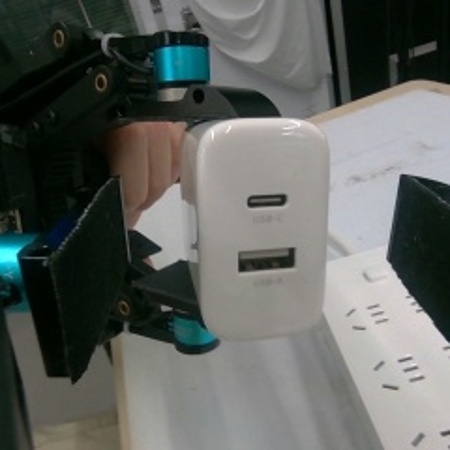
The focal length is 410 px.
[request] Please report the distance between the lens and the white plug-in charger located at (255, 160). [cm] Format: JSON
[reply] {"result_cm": 8}
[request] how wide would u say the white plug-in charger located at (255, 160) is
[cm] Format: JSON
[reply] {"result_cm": 3}
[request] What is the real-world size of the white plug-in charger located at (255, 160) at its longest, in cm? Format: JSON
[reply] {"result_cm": 5}
